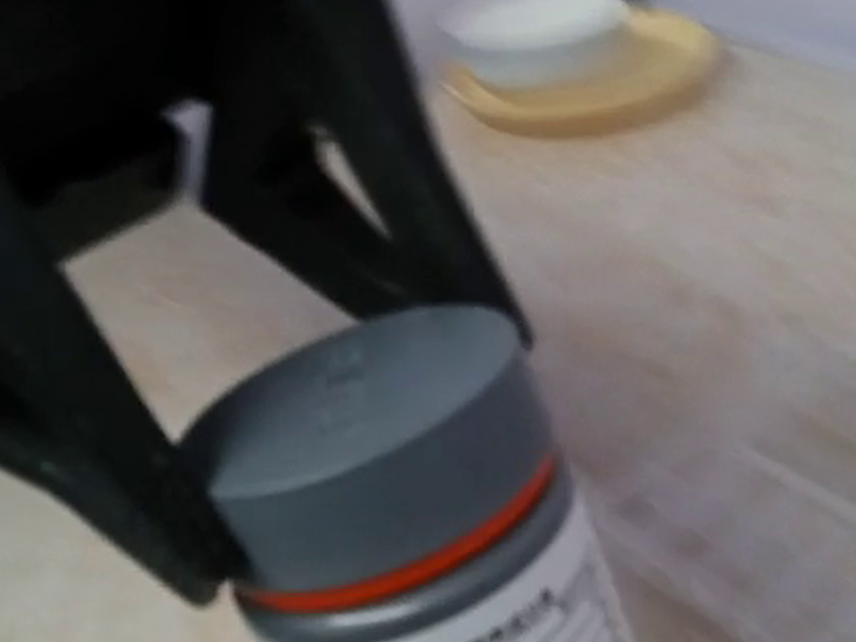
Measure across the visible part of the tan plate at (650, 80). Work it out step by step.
Physical size ≈ 18.4 cm
Opposite edges: (473, 115), (719, 44)
Size in pixels = √((719 - 473)² + (115 - 44)²) = 256 px
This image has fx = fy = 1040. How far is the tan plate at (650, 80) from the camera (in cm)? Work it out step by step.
Distance from the camera = focal length × physical size / size in pixels = 1040 × 18.4 / 256 = 74.8 cm
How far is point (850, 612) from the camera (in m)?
0.345
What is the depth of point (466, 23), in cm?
71.2
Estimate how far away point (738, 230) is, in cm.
55.4
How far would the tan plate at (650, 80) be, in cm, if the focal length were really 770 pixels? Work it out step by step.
Distance from the camera = focal length × physical size / size in pixels = 770 × 18.4 / 256 = 55.3 cm
